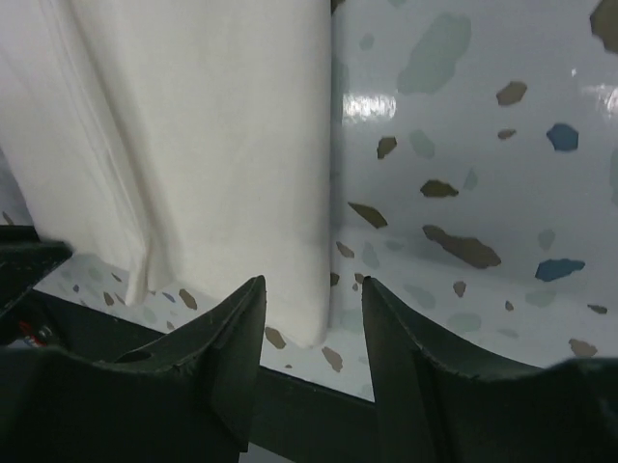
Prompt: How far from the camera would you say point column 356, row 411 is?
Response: Estimated at 24.3 cm.

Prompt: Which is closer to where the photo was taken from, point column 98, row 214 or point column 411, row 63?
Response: Point column 411, row 63 sits closer.

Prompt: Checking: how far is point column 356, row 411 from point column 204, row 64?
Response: They're about 21.6 cm apart.

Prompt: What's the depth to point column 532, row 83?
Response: It's about 10.9 cm away.

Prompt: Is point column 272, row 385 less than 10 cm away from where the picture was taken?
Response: no

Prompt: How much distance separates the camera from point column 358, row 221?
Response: Around 16.4 cm.

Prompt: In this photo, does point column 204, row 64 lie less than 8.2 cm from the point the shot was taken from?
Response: no

